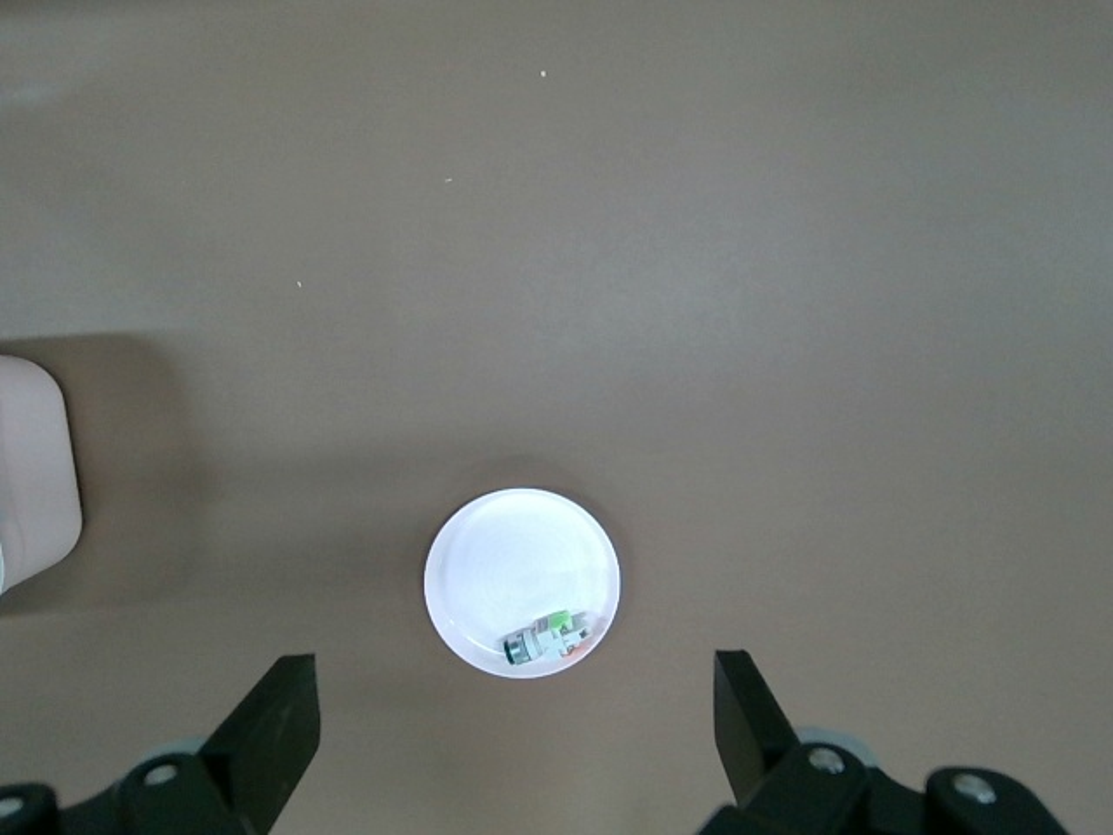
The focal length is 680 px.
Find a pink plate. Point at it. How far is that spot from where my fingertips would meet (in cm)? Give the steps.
Where the fingertips would meet: at (516, 665), depth ≈ 16.4 cm
Pink plate: at (479, 557), depth ≈ 64.4 cm
Forward = object depth − fingertip depth = 64.4 − 16.4 = 48.0 cm
Right of the fingertips ≈ -6.7 cm
Down from the fingertips ≈ 7.1 cm
Total distance = √(forward² + right² + down²) = √(48.0² + (-6.7)² + 7.1²) = 49.0 cm
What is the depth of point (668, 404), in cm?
63.7
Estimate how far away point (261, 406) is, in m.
0.629
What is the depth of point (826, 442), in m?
0.643
